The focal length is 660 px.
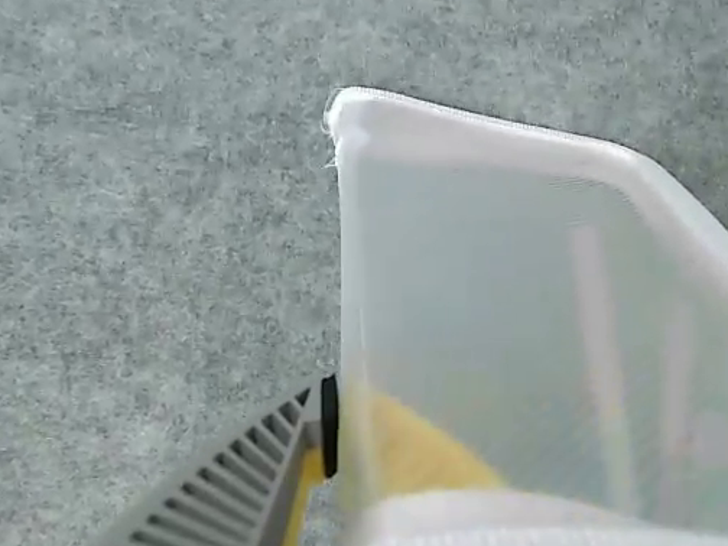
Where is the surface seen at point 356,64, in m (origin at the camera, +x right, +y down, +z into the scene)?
(-0.003, -0.083, 0.265)

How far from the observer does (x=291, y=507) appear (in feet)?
0.264

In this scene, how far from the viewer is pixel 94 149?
0.256 metres

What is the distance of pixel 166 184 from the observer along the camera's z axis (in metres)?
0.257

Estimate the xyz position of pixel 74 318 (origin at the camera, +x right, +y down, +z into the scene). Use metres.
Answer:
(-0.110, 0.017, 0.251)

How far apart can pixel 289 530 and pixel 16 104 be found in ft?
0.774

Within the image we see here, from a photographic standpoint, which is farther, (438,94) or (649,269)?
(438,94)

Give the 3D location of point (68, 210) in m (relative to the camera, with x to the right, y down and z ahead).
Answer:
(-0.113, -0.024, 0.254)

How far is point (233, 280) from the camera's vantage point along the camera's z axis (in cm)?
25.6

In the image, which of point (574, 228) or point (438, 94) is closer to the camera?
point (574, 228)

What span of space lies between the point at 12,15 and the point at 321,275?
155mm

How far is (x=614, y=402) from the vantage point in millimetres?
188

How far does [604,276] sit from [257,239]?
12.9 centimetres

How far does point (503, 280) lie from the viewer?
0.193 metres

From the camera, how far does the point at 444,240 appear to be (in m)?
0.194

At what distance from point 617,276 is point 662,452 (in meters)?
0.052

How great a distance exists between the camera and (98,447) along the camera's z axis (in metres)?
0.248

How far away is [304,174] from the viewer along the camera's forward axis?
261 millimetres

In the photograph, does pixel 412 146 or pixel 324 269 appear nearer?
pixel 412 146

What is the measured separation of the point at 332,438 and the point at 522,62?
0.711ft

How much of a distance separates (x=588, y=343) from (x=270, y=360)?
0.395 feet
